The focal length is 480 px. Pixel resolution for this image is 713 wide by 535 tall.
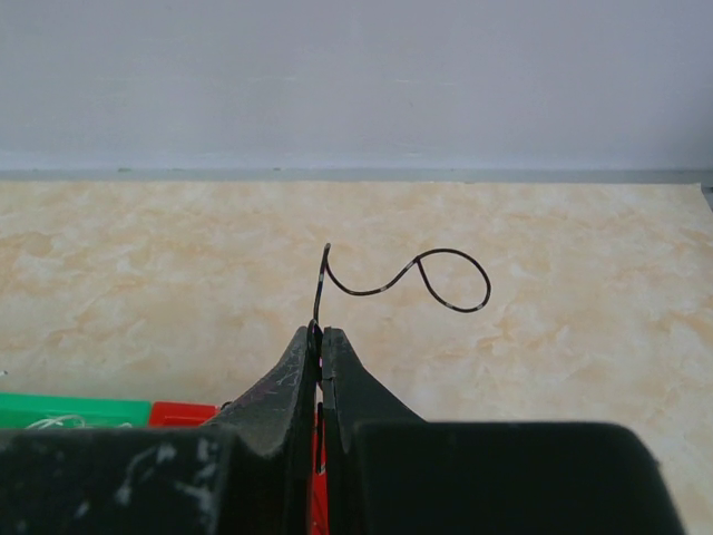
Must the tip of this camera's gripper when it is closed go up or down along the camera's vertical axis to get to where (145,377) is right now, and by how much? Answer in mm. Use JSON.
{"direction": "down", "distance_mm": 64}

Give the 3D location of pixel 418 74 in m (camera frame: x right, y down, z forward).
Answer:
(0.054, -0.170, 0.427)

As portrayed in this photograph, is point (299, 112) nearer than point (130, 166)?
Yes

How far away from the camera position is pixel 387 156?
0.50m

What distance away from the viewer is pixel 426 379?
1.226 feet

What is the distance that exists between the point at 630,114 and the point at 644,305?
186 mm

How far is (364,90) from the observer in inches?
17.36

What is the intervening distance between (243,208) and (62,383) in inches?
8.43

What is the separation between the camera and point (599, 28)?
39.3 cm

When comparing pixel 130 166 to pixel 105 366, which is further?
pixel 130 166

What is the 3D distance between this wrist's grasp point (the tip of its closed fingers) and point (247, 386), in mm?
240

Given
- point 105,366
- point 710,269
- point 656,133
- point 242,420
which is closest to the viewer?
point 242,420

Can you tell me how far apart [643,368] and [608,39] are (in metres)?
0.27

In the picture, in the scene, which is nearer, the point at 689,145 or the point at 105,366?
the point at 105,366

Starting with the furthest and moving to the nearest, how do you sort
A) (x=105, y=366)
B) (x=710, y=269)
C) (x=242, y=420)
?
(x=710, y=269)
(x=105, y=366)
(x=242, y=420)

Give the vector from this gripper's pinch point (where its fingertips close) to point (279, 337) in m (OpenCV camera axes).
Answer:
(-0.053, 0.035, 0.241)

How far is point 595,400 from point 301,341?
1.049ft

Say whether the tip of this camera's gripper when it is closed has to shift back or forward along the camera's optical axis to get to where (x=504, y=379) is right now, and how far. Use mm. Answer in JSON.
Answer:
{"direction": "forward", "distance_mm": 227}

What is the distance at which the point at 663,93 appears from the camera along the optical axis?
445 millimetres

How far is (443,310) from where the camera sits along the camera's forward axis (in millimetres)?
407

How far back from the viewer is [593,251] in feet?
1.46

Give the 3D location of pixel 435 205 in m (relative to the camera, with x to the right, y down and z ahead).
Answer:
(0.075, -0.060, 0.470)

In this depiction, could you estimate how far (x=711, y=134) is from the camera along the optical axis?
0.49m

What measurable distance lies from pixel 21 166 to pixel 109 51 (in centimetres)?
18.4

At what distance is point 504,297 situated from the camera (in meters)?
0.42

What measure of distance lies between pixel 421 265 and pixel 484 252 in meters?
0.06

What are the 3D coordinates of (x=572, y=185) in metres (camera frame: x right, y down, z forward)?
(0.215, -0.082, 0.488)
